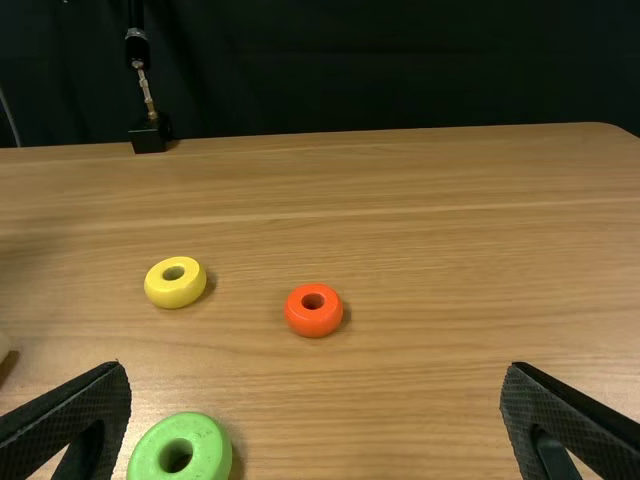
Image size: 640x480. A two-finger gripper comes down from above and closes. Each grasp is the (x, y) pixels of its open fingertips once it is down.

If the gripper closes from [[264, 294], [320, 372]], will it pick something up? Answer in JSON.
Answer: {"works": false, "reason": "slips"}

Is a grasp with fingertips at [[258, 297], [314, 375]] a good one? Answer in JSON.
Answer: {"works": false, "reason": "slips"}

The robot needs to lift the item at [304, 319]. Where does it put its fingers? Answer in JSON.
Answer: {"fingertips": [[271, 320], [357, 315]]}

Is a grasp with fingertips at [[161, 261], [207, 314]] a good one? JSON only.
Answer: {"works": true}

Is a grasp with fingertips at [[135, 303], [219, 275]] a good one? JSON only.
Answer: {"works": true}

